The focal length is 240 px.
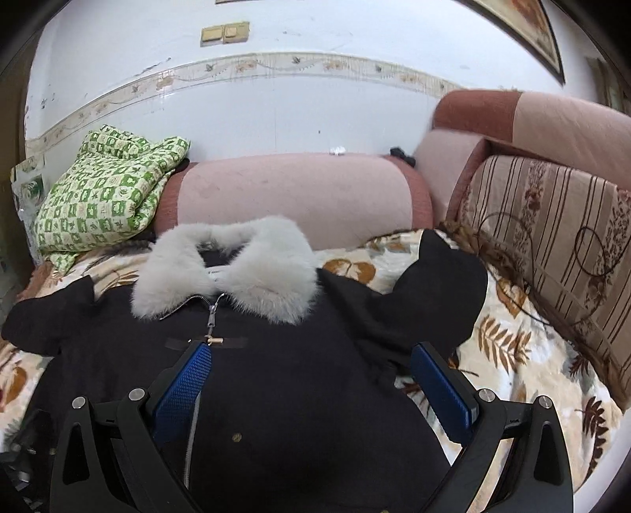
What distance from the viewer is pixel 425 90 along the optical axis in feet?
2.224

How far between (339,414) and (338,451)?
1.78 inches

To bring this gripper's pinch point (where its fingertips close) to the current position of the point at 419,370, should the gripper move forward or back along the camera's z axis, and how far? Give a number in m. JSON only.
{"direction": "back", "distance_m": 0.031}

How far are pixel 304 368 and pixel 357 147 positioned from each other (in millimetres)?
777

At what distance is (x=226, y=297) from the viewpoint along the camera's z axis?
0.369 meters

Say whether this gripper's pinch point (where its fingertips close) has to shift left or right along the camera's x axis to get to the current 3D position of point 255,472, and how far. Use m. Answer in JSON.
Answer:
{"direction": "left", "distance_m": 0.050}

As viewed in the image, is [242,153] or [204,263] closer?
[204,263]

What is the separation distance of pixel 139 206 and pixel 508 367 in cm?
80.6

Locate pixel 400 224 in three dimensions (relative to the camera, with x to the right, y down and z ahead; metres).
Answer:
(0.244, -0.130, 0.625)

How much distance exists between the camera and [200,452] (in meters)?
0.172

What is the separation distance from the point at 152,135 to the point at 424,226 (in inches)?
37.57

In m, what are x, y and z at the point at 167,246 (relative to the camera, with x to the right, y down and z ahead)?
(-0.279, -0.050, 0.408)

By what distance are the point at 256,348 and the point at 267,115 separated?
0.728 meters

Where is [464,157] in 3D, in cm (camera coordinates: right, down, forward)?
(46.6, -34.9, 57.2)

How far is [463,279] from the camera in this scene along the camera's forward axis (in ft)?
1.030

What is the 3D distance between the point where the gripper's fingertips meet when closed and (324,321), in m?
0.220

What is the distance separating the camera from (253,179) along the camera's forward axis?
56.3 cm

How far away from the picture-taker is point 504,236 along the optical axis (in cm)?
47.1

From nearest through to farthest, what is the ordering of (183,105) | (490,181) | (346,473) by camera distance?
(346,473) < (490,181) < (183,105)

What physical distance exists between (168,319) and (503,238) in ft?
2.461

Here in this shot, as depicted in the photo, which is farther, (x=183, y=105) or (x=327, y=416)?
(x=183, y=105)

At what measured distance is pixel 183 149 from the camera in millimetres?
612

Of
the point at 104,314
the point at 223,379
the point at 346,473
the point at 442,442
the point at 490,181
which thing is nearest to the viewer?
the point at 346,473

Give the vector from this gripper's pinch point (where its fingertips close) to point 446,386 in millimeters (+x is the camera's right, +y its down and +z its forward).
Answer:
(50, 7, -55)

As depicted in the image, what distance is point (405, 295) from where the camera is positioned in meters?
0.298

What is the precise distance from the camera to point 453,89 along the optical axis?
674 mm

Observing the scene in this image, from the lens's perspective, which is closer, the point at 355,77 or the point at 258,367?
the point at 258,367
